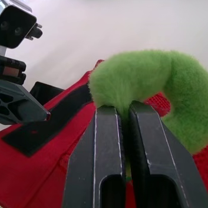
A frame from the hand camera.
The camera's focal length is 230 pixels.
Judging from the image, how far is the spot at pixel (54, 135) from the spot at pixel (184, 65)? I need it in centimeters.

10.8 cm

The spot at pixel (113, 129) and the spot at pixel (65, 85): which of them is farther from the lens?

the spot at pixel (65, 85)

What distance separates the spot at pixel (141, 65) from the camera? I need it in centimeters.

9.9 cm

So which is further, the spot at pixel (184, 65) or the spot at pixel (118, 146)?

the spot at pixel (184, 65)

